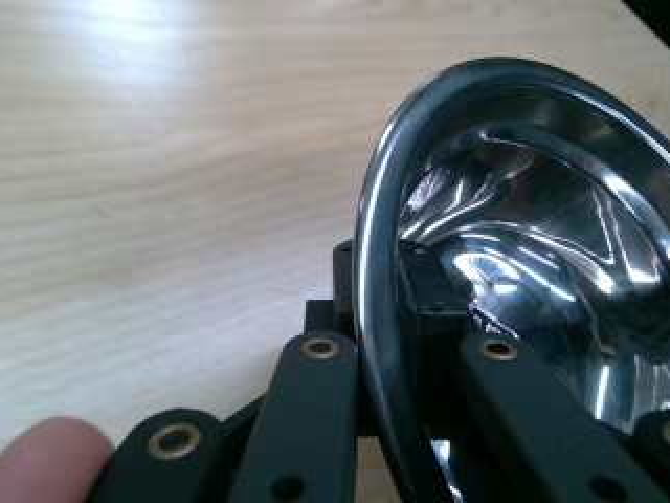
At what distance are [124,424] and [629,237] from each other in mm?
181

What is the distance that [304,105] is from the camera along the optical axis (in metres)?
0.209

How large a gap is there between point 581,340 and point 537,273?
2.9cm

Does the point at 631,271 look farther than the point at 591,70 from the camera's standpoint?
No

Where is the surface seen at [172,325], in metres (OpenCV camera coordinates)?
(-0.050, 0.023, 0.140)

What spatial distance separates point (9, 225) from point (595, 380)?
19.9 cm

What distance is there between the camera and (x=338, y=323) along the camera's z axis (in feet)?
0.277

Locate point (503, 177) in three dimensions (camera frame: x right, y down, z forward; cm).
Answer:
(6.3, -2.8, 16.8)

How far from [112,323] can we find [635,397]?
0.172 metres

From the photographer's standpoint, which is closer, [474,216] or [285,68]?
[474,216]

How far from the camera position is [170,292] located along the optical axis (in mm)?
145

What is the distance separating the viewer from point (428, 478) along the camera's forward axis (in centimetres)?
6.8

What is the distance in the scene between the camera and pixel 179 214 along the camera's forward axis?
0.159m

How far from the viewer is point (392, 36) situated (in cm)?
26.6

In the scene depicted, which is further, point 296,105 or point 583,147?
point 296,105

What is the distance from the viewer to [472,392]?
0.067 meters

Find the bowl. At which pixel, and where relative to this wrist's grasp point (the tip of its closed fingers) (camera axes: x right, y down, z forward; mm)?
[568, 273], offset (78, 1, 59)

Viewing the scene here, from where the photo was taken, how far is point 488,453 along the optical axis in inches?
2.56
